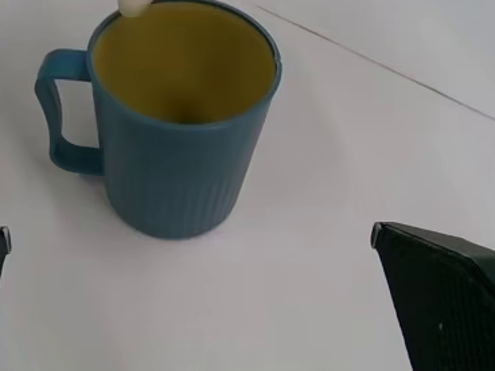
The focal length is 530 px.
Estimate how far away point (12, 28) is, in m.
0.349
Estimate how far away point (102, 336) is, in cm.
23.6
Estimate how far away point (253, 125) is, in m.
0.213
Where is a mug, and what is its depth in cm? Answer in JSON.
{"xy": [183, 75], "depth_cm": 24.2}
